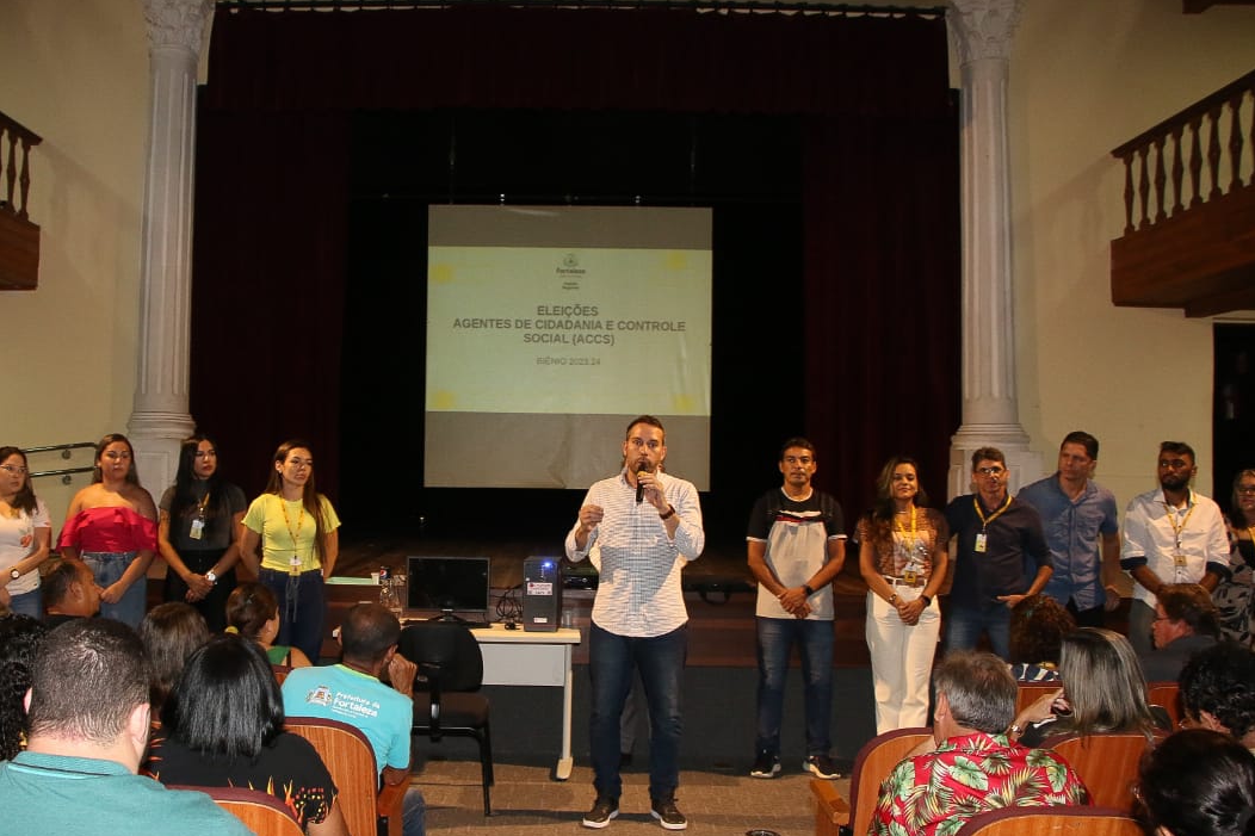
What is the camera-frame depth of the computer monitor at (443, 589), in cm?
486.3
